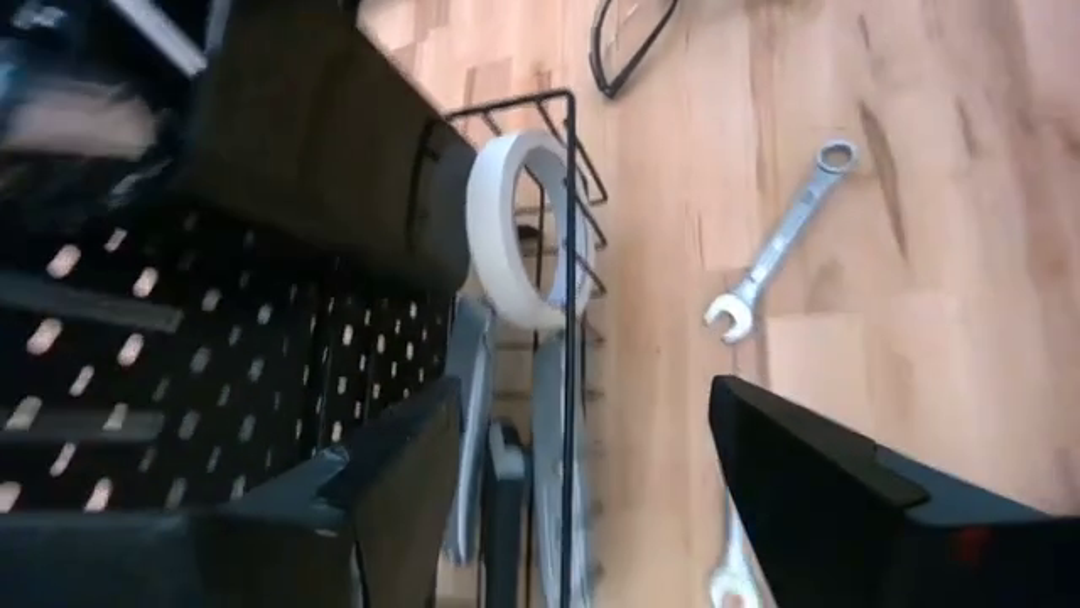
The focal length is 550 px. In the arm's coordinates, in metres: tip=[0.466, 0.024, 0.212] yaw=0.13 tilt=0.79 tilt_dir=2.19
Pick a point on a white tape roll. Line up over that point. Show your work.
White tape roll: pixel (527, 149)
Spot straight below the gripper: (737, 461)
Offset right in the image ≈ -0.066 m
Offset up in the image ≈ 0.142 m
Image right, in the arm's axes = (cos(yaw), sin(yaw)) = (cos(0.13), sin(0.13)) = (0.992, 0.130)
Image up, in the arm's axes = (-sin(yaw), cos(yaw)) = (-0.130, 0.992)
Move = offset right × image right + offset up × image up = -0.066 × (0.992, 0.130) + 0.142 × (-0.130, 0.992) = (-0.084, 0.132) m
New position = tip + move = (0.466, 0.024) + (-0.084, 0.132) = (0.382, 0.156) m
Length of the move = √((-0.084)² + 0.132²) = 0.156 m
Lined up already (within 0.02 m)? 0.156 ≥ 0.02, so no
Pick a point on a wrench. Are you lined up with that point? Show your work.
Wrench: pixel (736, 303)
Spot straight below the gripper: (737, 461)
Offset right in the image ≈ 0.010 m
Offset up in the image ≈ 0.086 m
Image right, in the arm's axes = (cos(yaw), sin(yaw)) = (cos(0.13), sin(0.13)) = (0.992, 0.130)
Image up, in the arm's axes = (-sin(yaw), cos(yaw)) = (-0.130, 0.992)
Move = offset right × image right + offset up × image up = 0.010 × (0.992, 0.130) + 0.086 × (-0.130, 0.992) = (-0.001, 0.087) m
New position = tip + move = (0.466, 0.024) + (-0.001, 0.087) = (0.465, 0.111) m
Length of the move = √((-0.001)² + 0.087²) = 0.087 m
Lined up (within 0.02 m)? 0.087 ≥ 0.02, so no
